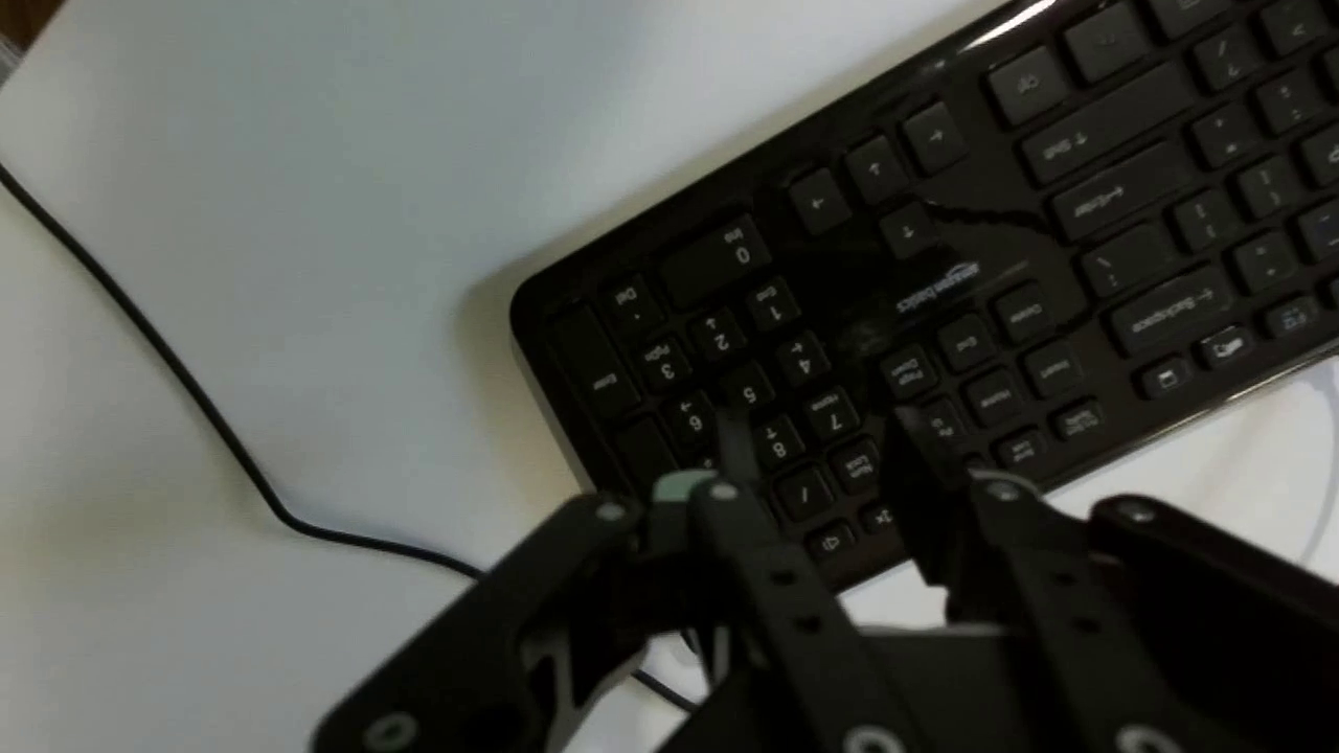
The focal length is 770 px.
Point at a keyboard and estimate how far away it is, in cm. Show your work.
Location: (1020, 249)
Edges: (881, 75), (1077, 475)
Size in pixels = sqrt((1077 - 881)^2 + (475 - 75)^2) = 445 px
Real size ≈ 13.5 cm
Depth = focal length * real size / size in pixels = 770 * 13.5 / 445 = 23.4 cm
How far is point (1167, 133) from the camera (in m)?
0.222
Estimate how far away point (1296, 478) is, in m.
0.256
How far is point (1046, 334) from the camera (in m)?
0.231
